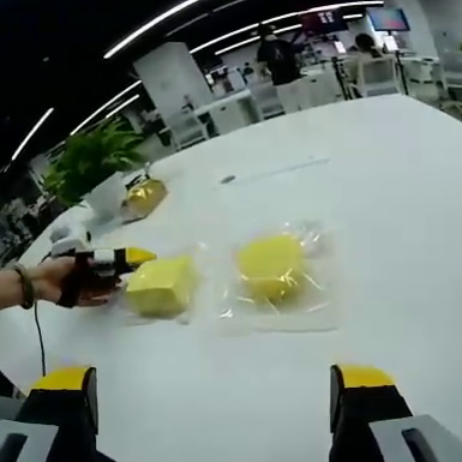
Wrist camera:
To reach the potted plant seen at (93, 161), the round yellow sample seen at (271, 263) would have to move horizontally in the image, toward the left.
Pushing the potted plant to the round yellow sample moves it, in depth from the camera, closer
The potted plant is the target; the vertical direction the round yellow sample needs to travel in the image is up.
